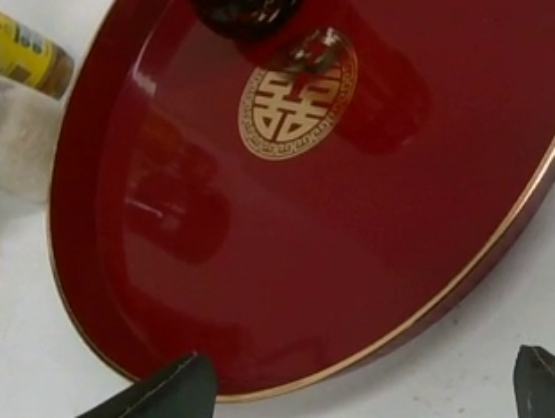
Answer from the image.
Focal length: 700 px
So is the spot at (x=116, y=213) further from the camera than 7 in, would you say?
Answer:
Yes.
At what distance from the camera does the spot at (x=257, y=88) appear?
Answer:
14.3 in.
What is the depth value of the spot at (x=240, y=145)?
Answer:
13.9 in.
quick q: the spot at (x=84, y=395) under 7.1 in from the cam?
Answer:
No.
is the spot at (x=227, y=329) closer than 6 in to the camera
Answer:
No.
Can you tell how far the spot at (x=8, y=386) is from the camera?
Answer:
16.0 in.
